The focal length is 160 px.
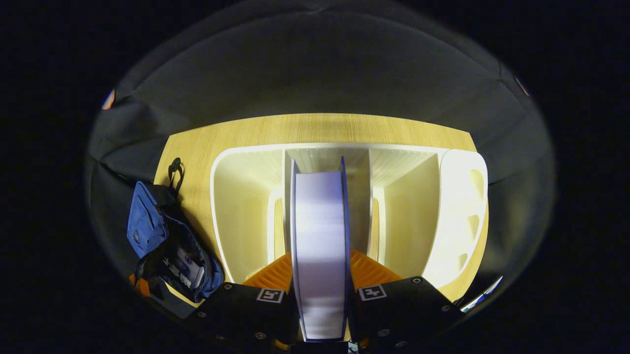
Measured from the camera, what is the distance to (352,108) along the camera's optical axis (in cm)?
35.3

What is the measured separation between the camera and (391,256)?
26.1cm

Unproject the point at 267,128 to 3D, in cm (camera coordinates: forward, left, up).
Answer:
(38.3, 12.6, 15.5)

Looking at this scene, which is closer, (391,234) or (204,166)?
(391,234)

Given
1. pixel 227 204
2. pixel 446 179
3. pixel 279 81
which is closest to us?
pixel 446 179

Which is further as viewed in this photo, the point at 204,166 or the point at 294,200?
the point at 204,166

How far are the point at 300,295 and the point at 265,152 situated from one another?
15.5cm

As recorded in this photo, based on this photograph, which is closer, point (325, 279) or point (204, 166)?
point (325, 279)

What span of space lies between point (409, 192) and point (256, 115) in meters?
0.42

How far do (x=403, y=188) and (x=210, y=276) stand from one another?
47.9 cm

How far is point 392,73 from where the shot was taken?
19.6 centimetres

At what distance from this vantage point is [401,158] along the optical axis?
0.17m

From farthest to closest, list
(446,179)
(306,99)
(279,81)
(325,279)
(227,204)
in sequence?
(306,99)
(279,81)
(227,204)
(446,179)
(325,279)

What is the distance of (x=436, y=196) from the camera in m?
0.15

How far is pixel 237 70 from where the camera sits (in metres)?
0.19

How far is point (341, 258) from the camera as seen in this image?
100 millimetres

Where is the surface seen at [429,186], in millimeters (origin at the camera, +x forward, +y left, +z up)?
(166, -147, -8)

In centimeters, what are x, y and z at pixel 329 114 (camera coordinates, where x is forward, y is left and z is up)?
(38.2, -3.5, 19.7)

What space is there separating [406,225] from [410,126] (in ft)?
1.05

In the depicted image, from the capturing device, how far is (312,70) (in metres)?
0.21

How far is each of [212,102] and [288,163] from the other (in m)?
0.32

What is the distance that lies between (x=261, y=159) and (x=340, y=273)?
0.16 metres

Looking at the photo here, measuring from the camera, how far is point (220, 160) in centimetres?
15.4
